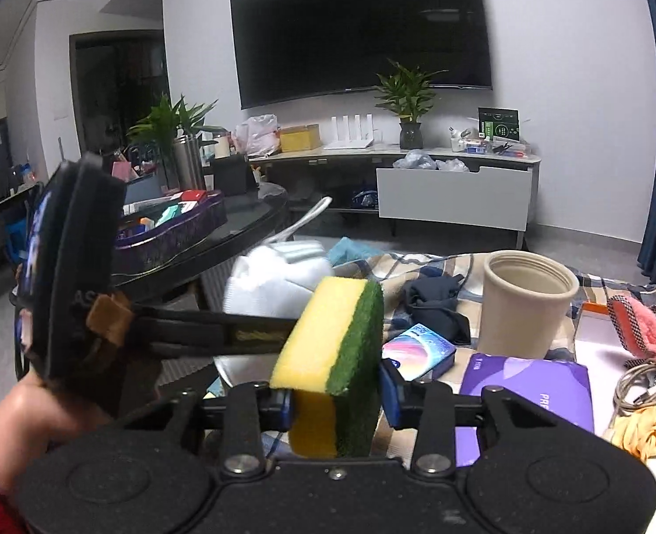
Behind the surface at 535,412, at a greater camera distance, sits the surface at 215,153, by 178 cm.
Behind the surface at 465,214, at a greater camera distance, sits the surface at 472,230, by 32 cm.
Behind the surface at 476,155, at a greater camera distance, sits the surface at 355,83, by 36 cm.
